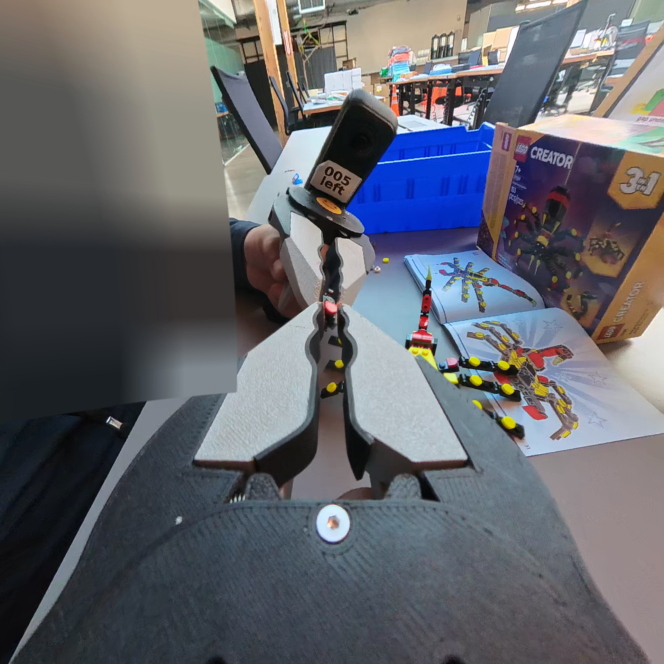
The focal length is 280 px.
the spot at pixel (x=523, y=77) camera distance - 119.4 centimetres.
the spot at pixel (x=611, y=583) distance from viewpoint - 13.3 centimetres.
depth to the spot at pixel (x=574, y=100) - 405.3 centimetres.
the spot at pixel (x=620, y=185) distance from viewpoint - 18.1 centimetres.
